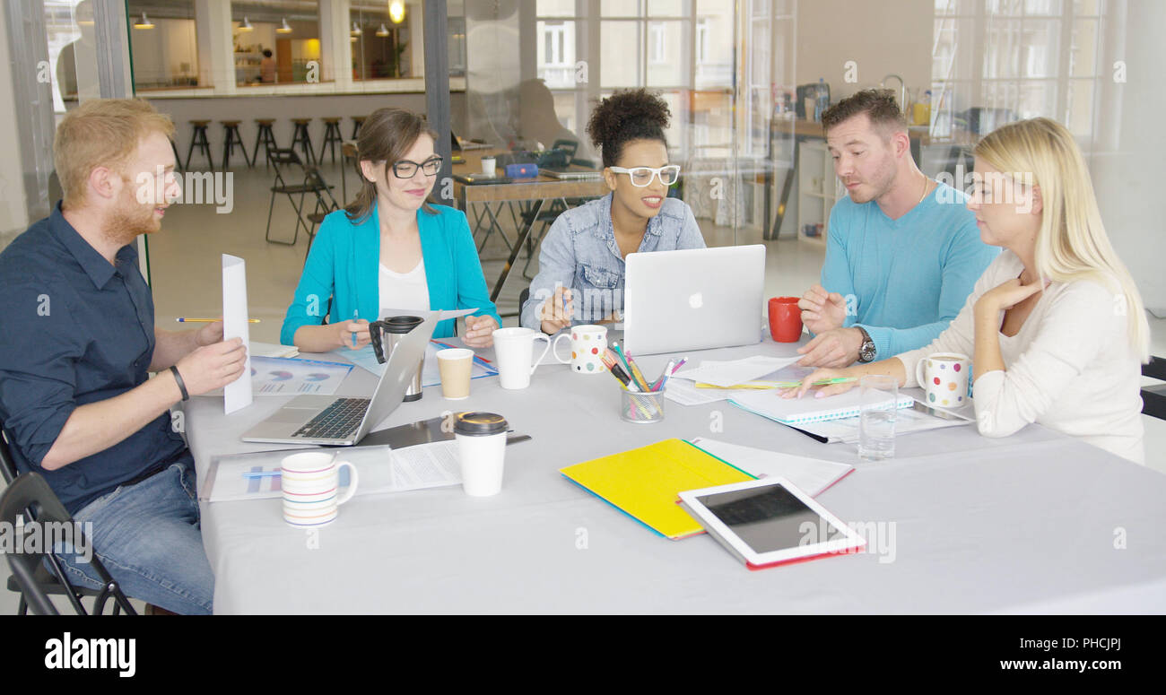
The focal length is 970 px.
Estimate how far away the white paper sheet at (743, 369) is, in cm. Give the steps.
Opposite edges: (674, 376), (794, 363)
Actual size ≈ 27.4 cm
Size in pixels = sqrt((794 - 674)^2 + (376 - 363)^2) = 121 px
Depth = focal length * actual size / size in pixels = 970 * 27.4 / 121 = 219.7 cm
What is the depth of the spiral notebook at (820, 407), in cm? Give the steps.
Opposite edges: (728, 401), (914, 399)
Actual size ≈ 36.7 cm
Size in pixels = sqrt((914 - 728)^2 + (401 - 399)^2) = 186 px
Depth = focal length * actual size / size in pixels = 970 * 36.7 / 186 = 191.4 cm
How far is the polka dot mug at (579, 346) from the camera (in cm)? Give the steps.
Opposite edges: (550, 346), (607, 346)
Actual size ≈ 13.2 cm
Size in pixels = 607 - 550 = 57 px
Depth = focal length * actual size / size in pixels = 970 * 13.2 / 57 = 224.6 cm
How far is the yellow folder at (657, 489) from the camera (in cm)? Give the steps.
Opposite edges: (562, 470), (755, 478)
Actual size ≈ 31.1 cm
Size in pixels = sqrt((755 - 562)^2 + (478 - 470)^2) = 193 px
Depth = focal length * actual size / size in pixels = 970 * 31.1 / 193 = 156.3 cm
